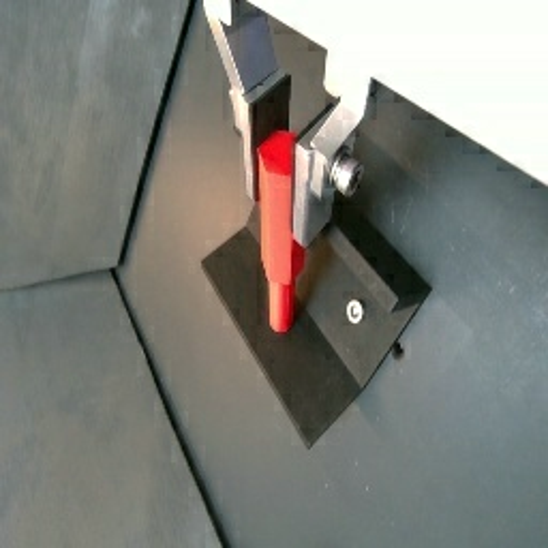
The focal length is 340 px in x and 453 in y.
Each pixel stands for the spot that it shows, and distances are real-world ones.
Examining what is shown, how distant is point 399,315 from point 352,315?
0.025 meters

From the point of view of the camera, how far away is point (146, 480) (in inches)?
12.10

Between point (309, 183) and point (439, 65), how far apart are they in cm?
6.2

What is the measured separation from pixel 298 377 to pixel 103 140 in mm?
275

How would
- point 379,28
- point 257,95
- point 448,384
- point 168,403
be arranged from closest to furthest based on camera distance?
point 379,28
point 257,95
point 448,384
point 168,403

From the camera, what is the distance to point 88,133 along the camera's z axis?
0.335m

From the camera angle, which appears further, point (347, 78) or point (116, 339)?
point (116, 339)

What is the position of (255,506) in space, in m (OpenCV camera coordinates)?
(-0.010, 0.138, 0.262)

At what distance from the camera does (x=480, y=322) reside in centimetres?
15.8

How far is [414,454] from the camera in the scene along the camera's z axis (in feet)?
0.593

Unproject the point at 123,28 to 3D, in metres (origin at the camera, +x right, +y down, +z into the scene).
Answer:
(-0.131, -0.166, 0.298)

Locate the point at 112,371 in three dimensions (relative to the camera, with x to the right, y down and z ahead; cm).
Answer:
(-16.6, 7.8, 35.4)

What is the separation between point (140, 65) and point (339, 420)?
28.8cm

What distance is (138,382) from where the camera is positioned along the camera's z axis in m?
0.347

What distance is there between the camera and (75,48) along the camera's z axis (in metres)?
0.307

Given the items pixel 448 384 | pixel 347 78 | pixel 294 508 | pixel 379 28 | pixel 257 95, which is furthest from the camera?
pixel 294 508

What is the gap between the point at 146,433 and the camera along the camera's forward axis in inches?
12.77

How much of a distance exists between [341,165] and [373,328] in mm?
98

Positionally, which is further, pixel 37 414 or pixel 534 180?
pixel 37 414

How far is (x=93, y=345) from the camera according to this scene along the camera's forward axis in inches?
14.54

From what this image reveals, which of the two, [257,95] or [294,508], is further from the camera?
[294,508]

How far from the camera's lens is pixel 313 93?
216 mm

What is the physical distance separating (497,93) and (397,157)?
5.26 inches
